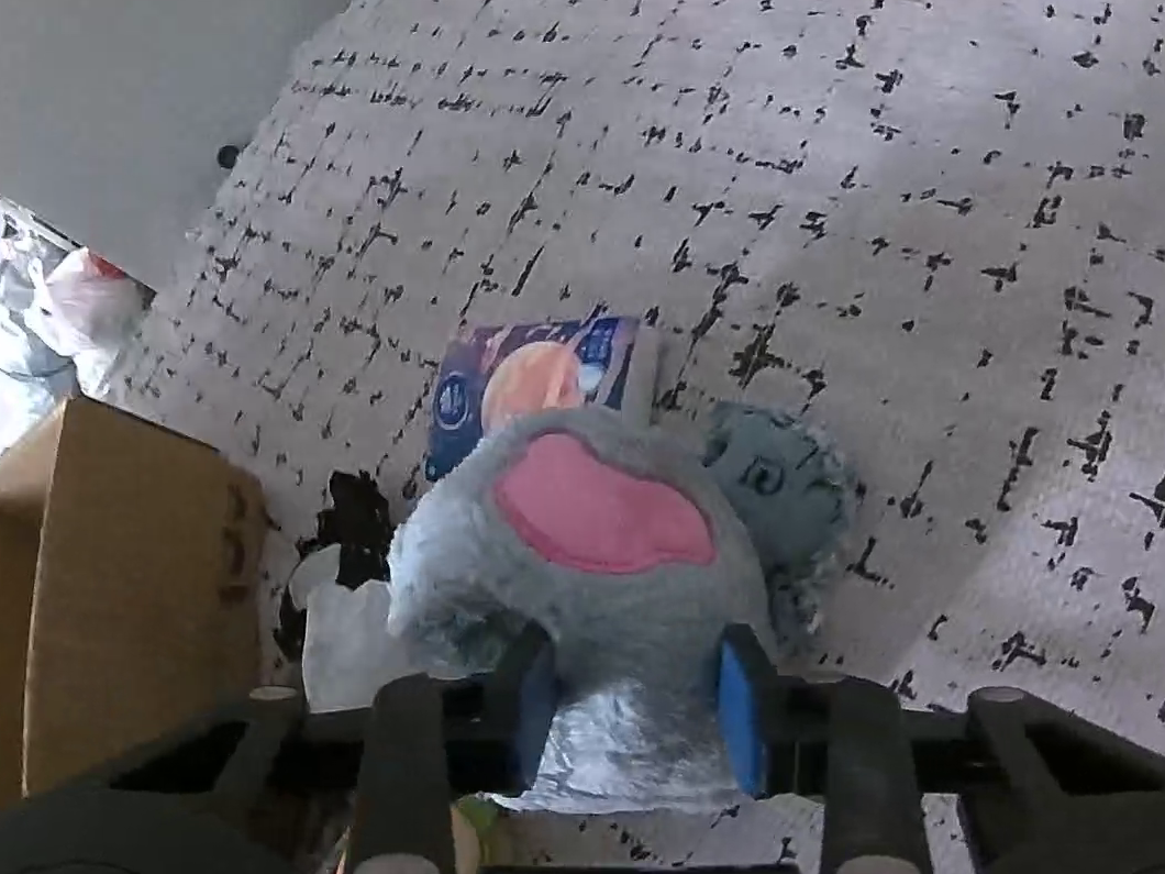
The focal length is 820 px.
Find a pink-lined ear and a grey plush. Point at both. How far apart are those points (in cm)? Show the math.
Pink-lined ear: at (583, 513), depth: about 14.5 cm
Grey plush: at (638, 642), depth: about 13.2 cm
Gap across the image: about 2.2 cm
Depth gap = 14.5 - 13.2 = 1.3 cm
Straight-line distance = sqrt(gap across the image^2 + depth gap^2) = sqrt(2.2^2 + 1.3^2) = 2.6 cm
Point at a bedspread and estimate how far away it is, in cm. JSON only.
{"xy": [1065, 161], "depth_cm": 19.9}
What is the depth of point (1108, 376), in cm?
17.5
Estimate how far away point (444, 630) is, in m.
0.143
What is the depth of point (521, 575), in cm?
13.9
